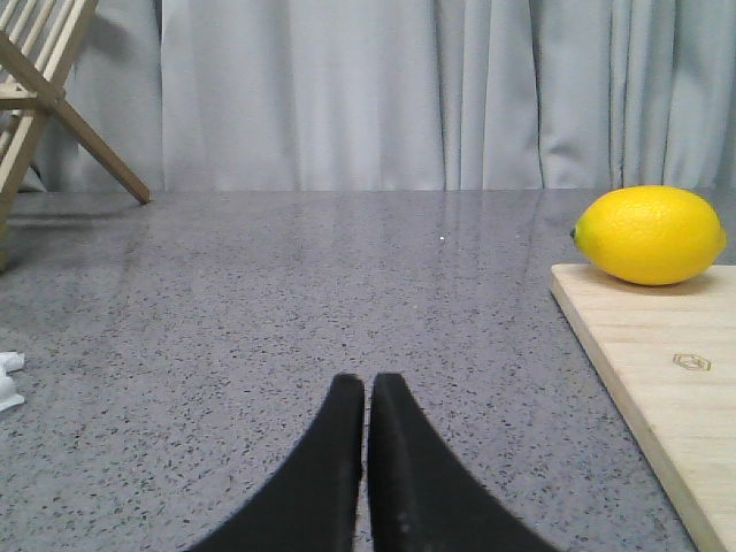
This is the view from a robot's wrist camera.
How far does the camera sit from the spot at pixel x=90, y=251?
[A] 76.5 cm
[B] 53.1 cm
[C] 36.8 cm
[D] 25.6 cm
B
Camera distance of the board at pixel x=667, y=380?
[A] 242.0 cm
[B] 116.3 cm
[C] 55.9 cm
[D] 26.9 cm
D
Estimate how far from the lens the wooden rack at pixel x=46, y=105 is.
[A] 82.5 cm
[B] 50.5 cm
B
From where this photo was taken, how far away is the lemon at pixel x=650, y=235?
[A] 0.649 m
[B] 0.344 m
B
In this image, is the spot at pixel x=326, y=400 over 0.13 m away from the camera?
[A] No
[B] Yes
A
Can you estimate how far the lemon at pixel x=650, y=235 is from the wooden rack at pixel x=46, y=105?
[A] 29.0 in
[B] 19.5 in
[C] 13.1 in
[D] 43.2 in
B
